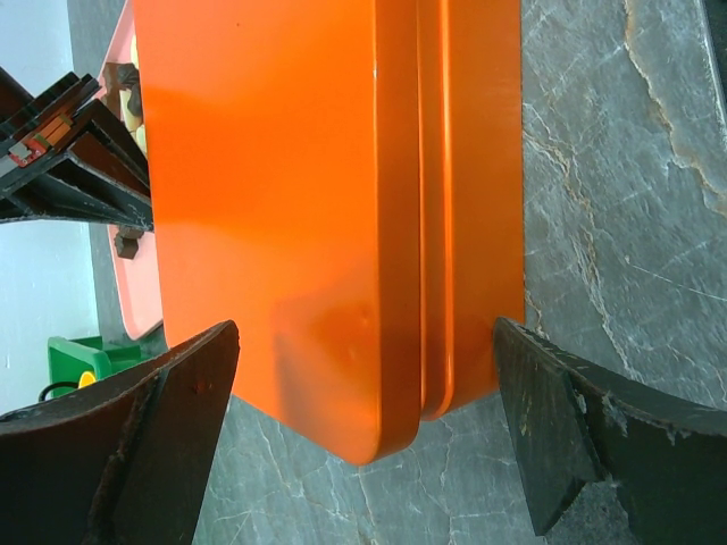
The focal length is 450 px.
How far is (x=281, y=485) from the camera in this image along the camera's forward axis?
0.303 meters

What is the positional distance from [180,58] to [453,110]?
150 mm

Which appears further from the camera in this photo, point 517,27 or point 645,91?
point 517,27

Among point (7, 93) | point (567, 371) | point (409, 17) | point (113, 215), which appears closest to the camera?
point (567, 371)

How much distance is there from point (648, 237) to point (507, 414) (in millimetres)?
72

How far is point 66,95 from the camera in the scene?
246mm

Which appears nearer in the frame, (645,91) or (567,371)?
(567,371)

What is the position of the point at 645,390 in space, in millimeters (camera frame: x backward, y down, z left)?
(-87, 23, -55)

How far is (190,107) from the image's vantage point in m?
0.210

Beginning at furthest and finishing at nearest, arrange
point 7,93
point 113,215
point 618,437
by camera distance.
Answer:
1. point 113,215
2. point 7,93
3. point 618,437

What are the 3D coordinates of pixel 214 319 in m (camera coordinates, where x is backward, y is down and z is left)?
(-0.214, 0.022, 0.075)

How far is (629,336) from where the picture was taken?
14.5 cm

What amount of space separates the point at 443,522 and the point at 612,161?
0.558ft

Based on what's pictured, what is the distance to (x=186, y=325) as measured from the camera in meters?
0.243

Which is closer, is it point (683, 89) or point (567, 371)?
point (567, 371)

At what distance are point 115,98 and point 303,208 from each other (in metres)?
0.449

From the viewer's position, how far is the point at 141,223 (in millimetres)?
280

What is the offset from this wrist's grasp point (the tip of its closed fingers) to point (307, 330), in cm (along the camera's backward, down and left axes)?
(-0.7, 0.1, 2.0)

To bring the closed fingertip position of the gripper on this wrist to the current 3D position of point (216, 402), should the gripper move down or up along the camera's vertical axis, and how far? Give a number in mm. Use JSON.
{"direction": "down", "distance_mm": 18}

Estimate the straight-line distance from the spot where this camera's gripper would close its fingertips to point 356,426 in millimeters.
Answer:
31

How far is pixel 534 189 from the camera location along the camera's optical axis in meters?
0.165

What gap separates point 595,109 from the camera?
0.488ft

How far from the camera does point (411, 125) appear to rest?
0.129 metres

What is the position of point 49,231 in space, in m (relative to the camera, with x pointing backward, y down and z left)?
(-0.623, -0.062, 0.454)

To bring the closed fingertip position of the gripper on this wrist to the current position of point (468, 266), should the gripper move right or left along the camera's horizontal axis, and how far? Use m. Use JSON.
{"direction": "right", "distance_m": 0.034}

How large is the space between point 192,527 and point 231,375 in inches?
1.73

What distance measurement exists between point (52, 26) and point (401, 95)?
796mm
